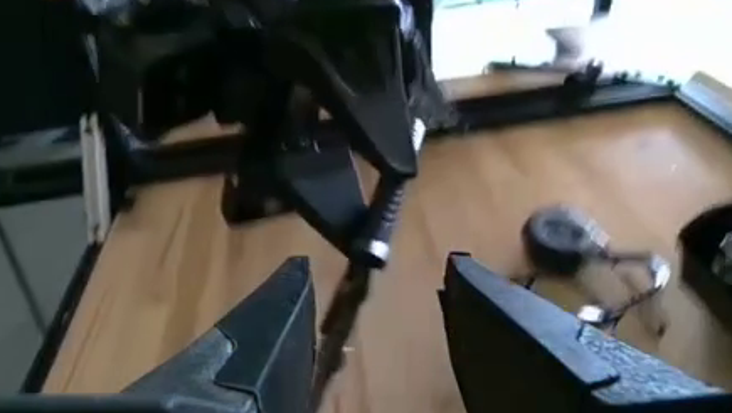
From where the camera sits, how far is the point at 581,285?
493 millimetres

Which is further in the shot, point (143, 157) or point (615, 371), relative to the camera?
point (143, 157)

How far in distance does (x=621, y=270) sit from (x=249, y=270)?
34.8cm

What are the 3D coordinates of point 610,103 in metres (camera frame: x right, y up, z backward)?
(0.318, 0.135, -0.729)

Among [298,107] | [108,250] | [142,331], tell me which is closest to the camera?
[298,107]

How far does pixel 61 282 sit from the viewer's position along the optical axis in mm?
580

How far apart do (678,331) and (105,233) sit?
57.8 centimetres

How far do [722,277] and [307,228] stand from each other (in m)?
0.37

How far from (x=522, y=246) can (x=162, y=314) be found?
1.150ft

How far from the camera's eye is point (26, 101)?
7.490 ft

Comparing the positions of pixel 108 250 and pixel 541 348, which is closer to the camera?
pixel 541 348

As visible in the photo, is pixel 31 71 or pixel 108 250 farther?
pixel 31 71

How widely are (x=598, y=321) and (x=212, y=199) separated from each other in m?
0.44

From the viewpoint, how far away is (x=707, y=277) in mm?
385

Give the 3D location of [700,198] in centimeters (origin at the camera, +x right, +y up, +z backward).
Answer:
(33.9, 0.9, -57.4)

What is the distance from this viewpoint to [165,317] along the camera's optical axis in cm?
50.6

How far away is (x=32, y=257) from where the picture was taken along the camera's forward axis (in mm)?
632

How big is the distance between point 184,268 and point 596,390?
54.5 centimetres

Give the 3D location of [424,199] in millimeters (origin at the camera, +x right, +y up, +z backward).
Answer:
(64, 8, -615)

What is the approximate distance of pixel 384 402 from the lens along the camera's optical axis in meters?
0.42

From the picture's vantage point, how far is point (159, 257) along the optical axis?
0.58 meters

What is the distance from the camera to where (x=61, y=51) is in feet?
2.02

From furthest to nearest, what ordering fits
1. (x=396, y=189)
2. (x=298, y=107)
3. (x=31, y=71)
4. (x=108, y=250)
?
(x=31, y=71) → (x=108, y=250) → (x=298, y=107) → (x=396, y=189)
